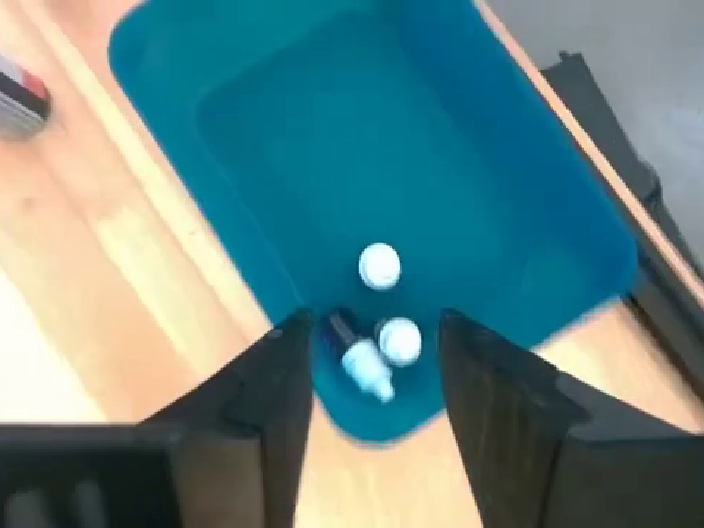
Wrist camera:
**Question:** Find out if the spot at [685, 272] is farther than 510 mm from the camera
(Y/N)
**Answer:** N.

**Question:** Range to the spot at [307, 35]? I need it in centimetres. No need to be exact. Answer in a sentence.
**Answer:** Looking through the camera, the spot at [307, 35] is about 23 cm away.

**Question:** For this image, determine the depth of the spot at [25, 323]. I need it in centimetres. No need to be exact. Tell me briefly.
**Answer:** The spot at [25, 323] is at a depth of 23 cm.

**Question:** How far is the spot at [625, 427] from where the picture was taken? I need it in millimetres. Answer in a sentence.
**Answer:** From the lens, the spot at [625, 427] is about 59 mm away.

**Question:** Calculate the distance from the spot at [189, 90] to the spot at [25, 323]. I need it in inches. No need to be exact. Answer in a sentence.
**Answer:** In the real scene, the spot at [189, 90] and the spot at [25, 323] are separated by 6 in, point to point.

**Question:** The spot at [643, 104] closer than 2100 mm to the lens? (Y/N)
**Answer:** Y.

